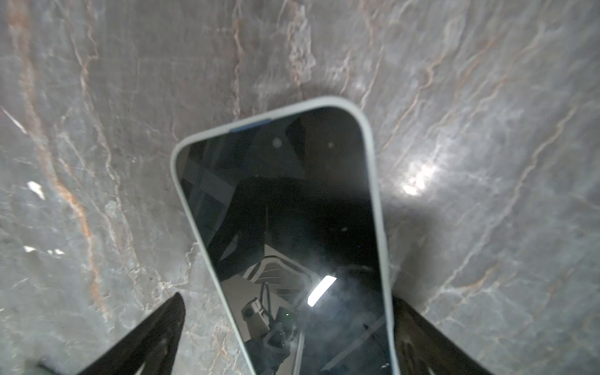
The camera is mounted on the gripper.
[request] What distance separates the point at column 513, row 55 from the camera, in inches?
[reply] 2.4
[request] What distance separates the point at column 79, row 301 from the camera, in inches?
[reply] 5.5
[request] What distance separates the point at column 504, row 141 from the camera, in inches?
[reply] 2.7
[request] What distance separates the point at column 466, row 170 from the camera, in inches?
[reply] 2.8
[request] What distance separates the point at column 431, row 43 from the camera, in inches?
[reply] 2.5
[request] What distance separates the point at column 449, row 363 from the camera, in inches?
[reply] 2.4
